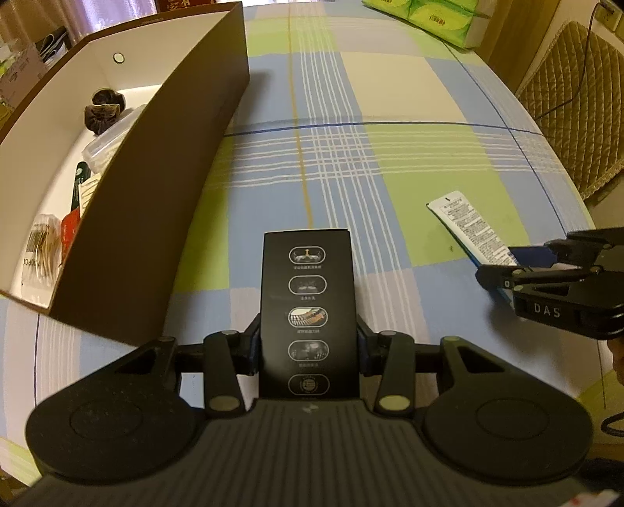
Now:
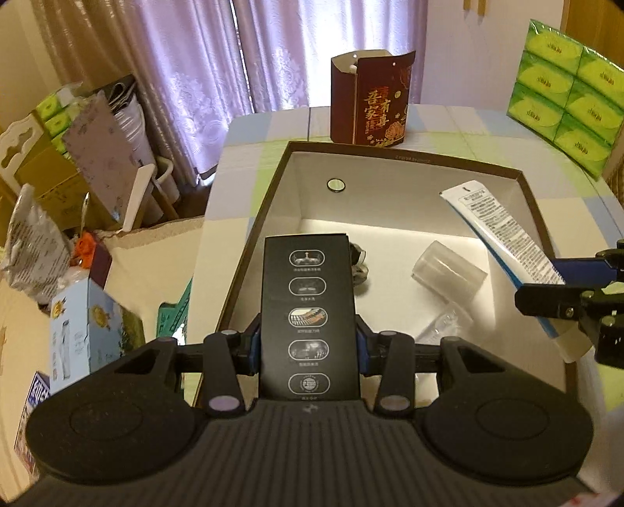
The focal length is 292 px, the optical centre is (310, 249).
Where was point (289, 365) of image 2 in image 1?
moved
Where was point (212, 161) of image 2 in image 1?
hidden
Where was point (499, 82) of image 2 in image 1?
out of view
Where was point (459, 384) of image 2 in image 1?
on the gripper
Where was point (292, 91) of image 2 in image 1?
hidden
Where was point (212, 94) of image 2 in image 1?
hidden
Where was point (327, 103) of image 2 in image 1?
hidden
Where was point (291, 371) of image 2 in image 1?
moved
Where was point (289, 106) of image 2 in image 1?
hidden
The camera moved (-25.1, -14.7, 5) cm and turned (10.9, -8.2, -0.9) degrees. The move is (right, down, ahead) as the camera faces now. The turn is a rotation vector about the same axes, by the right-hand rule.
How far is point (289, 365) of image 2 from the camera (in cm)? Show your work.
In image 1: it moved, so can't triangulate
Depth by eye: about 10.8 cm
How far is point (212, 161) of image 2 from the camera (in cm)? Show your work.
In image 1: hidden, so can't triangulate
Depth by eye: about 153.3 cm
